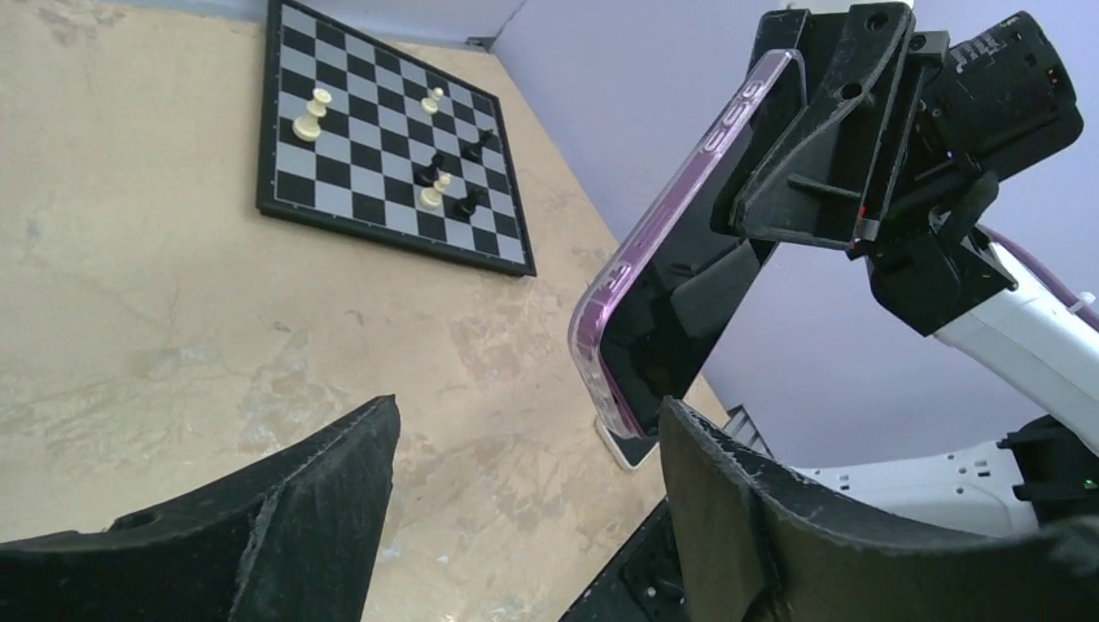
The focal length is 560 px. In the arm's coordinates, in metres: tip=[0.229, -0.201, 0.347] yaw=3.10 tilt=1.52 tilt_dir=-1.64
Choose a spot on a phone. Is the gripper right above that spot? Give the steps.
Phone: at (661, 298)
Spot straight below the gripper: (235, 610)
Error right in the picture ≈ 0.038 m
Error up in the picture ≈ 0.045 m
Picture right, in the arm's axes = (cos(yaw), sin(yaw)) = (cos(3.10), sin(3.10)) = (-0.999, 0.042)
Picture up, in the arm's axes = (-sin(yaw), cos(yaw)) = (-0.042, -0.999)
Move = error right · picture right + error up · picture up = 0.038 · (-0.999, 0.042) + 0.045 · (-0.042, -0.999) = (-0.040, -0.043) m
Target = tip + move = (0.229, -0.201) + (-0.040, -0.043) = (0.189, -0.244) m
Distance to move = √((-0.040)² + (-0.043)²) = 0.059 m
Lined up (within 0.02 m)? 0.059 ≥ 0.02, so no
